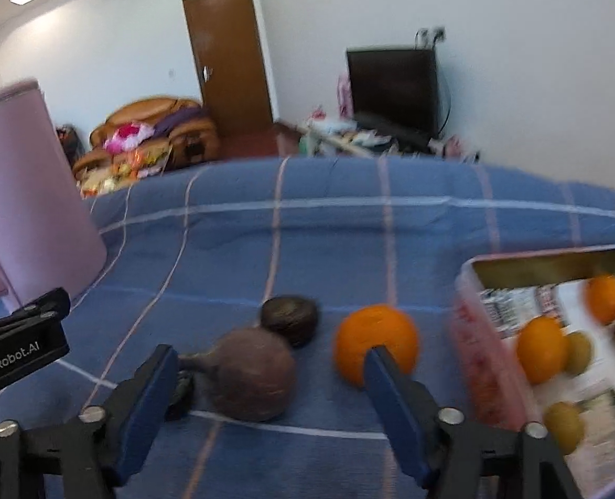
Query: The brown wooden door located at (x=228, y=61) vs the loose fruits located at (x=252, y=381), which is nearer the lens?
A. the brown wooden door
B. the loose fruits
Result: B
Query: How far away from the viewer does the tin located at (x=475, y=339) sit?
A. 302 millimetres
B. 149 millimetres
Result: B
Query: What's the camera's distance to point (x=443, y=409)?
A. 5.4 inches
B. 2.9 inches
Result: B
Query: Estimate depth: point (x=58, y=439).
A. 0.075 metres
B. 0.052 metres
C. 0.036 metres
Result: B
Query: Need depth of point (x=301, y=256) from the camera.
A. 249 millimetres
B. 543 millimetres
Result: A
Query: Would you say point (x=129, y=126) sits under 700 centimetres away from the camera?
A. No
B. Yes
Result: B
